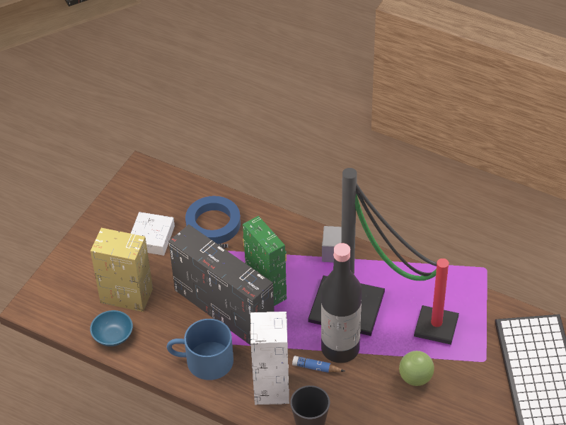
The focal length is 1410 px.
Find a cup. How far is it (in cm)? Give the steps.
Pixel: (310, 405)
Opposite edges: (291, 405), (329, 405)
Size in the image = 329 - 291 = 38 px
Physical size ≈ 7.1 cm
Distance = focal length · physical size / size in the image = 1410 · 7.1 / 38 = 263.4 cm
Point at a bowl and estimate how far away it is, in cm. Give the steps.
Pixel: (111, 328)
Opposite edges: (98, 314), (125, 341)
Size in the image = √((125 - 98)² + (341 - 314)²) = 38 px
Physical size ≈ 7.6 cm
Distance = focal length · physical size / size in the image = 1410 · 7.6 / 38 = 282.0 cm
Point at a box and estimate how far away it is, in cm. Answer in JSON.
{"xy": [154, 231], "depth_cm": 293.7}
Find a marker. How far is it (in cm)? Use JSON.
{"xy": [315, 365], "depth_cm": 272.2}
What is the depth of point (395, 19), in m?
3.976
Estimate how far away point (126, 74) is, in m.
4.548
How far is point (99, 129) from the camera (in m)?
4.384
